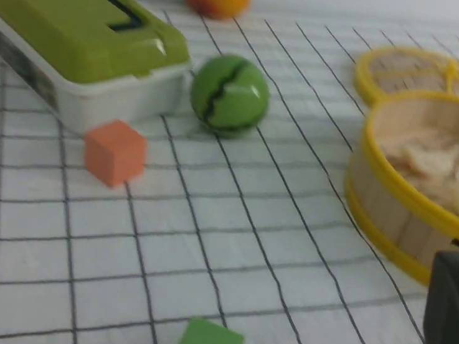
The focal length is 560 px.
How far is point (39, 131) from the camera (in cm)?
48.4
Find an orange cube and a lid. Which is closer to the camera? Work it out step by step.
Orange cube: pixel (114, 157), depth ≈ 42.8 cm
Lid: pixel (394, 69), depth ≈ 68.2 cm
Compare the depths: 42.8 < 68.2
Answer: orange cube
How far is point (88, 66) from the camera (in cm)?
44.4
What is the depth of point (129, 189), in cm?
45.3
